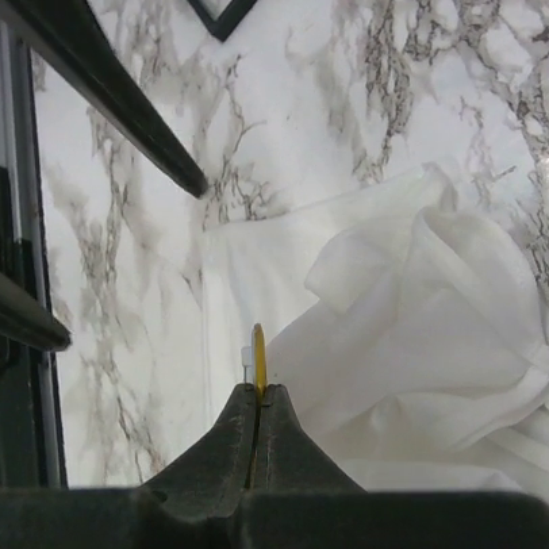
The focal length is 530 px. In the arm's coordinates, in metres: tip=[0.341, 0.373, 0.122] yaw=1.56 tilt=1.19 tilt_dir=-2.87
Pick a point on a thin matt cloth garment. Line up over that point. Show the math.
Thin matt cloth garment: at (411, 357)
Where the gripper would land: (331, 406)
Error right in the image ≈ 0.022 m
Error up in the image ≈ 0.017 m
Image right, in the arm's axes = (cos(yaw), sin(yaw)) = (cos(1.56), sin(1.56)) = (0.011, 1.000)
Image up, in the arm's axes = (-sin(yaw), cos(yaw)) = (-1.000, 0.011)
Move = error right × image right + error up × image up = 0.022 × (0.011, 1.000) + 0.017 × (-1.000, 0.011) = (-0.017, 0.022) m
Goal = tip + move = (0.341, 0.373) + (-0.017, 0.022) = (0.324, 0.395) m
Length of the move = √((-0.017)² + 0.022²) = 0.028 m
Lined up before moving (within 0.02 m)? 0.028 ≥ 0.02, so no
